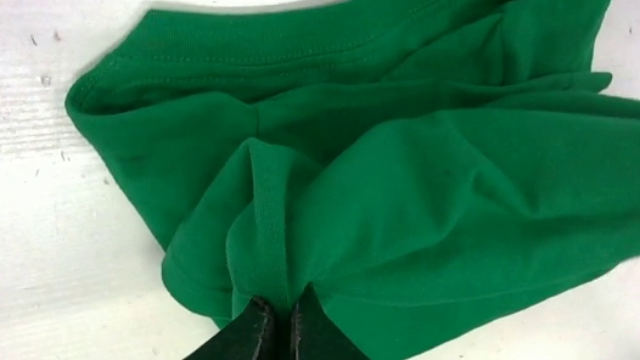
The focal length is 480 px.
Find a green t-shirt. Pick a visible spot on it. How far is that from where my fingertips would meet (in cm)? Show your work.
Where the fingertips would meet: at (284, 306), depth ~ 14.8 cm
Green t-shirt: at (406, 147), depth ~ 16.4 cm
Forward = object depth - fingertip depth = 16.4 - 14.8 = 1.6 cm
Right of the fingertips ~ 4.1 cm
Down from the fingertips ~ -5.2 cm
Distance = sqrt(forward**2 + right**2 + down**2) = sqrt(1.6**2 + 4.1**2 + (-5.2)**2) = 6.8 cm
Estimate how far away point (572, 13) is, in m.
0.20
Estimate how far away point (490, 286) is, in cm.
17.7
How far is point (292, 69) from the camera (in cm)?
18.6
